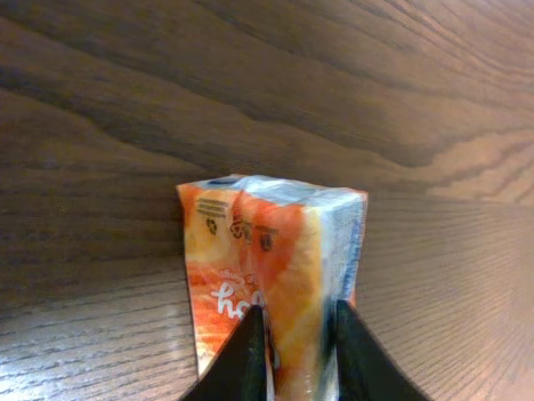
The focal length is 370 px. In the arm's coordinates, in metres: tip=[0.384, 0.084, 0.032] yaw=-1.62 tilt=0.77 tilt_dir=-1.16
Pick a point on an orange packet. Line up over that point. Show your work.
Orange packet: pixel (270, 242)
Where the gripper would land: (290, 335)
Offset right in the image ~ -0.010 m
Offset up in the image ~ 0.028 m
Image right, in the arm's axes = (cos(yaw), sin(yaw)) = (cos(-1.62), sin(-1.62)) = (-0.049, -0.999)
Image up, in the arm's axes = (-sin(yaw), cos(yaw)) = (0.999, -0.049)
Move = offset right * image right + offset up * image up = -0.010 * (-0.049, -0.999) + 0.028 * (0.999, -0.049) = (0.028, 0.009) m
Target = tip + move = (0.384, 0.084) + (0.028, 0.009) = (0.412, 0.093) m
Distance to move = sqrt(0.028**2 + 0.009**2) = 0.029 m
Already lined up (within 0.02 m)? 0.029 >= 0.02, so no
